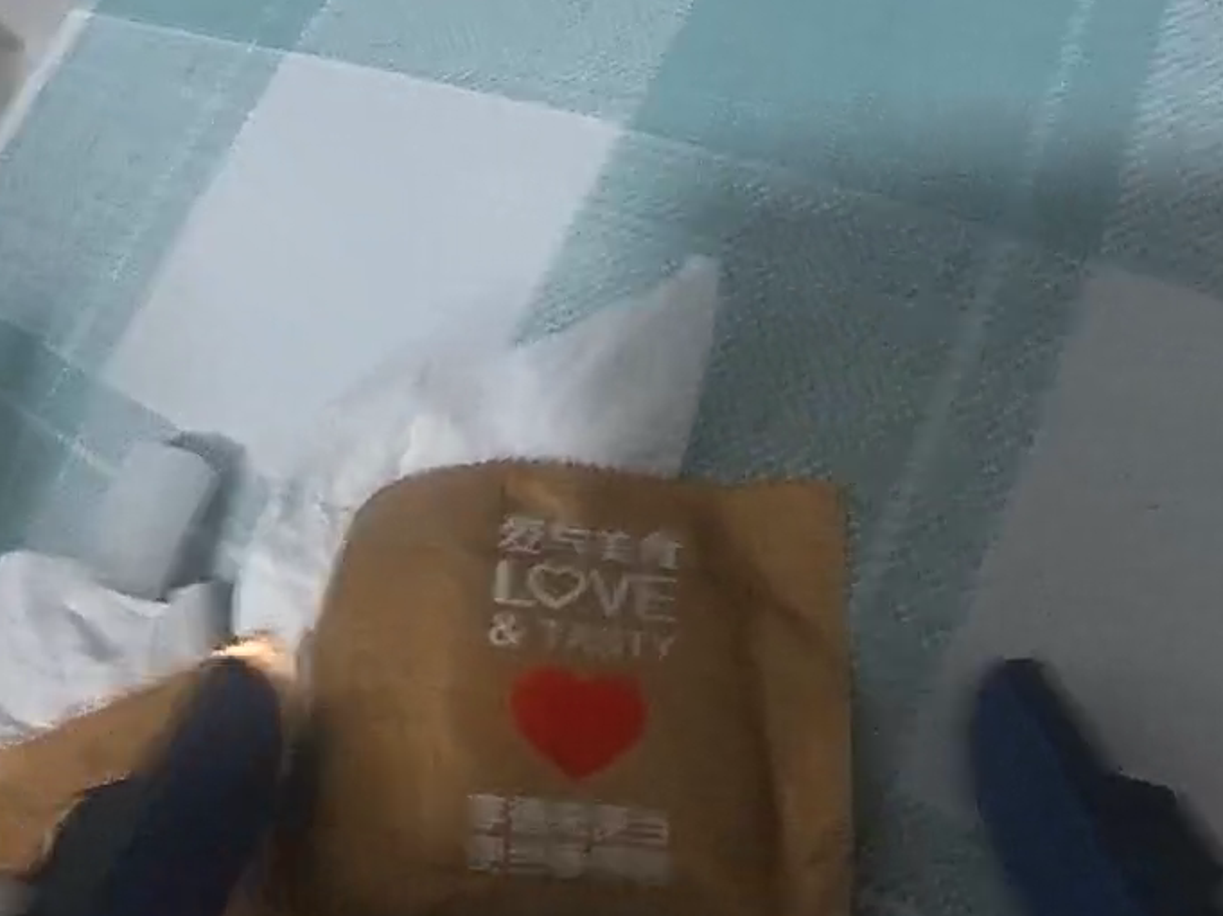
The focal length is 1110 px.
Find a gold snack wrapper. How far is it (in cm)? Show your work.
Location: (577, 685)
Opposite edges: (312, 708), (850, 746)
Size in the image = √((850 − 312)² + (746 − 708)²) = 539 px
Physical size ≈ 5.9 cm
Depth = focal length × physical size ÷ size in the image = 1110 × 5.9 ÷ 539 = 12.2 cm
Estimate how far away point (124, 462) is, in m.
0.17
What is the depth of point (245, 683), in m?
0.11
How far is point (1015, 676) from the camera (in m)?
0.10
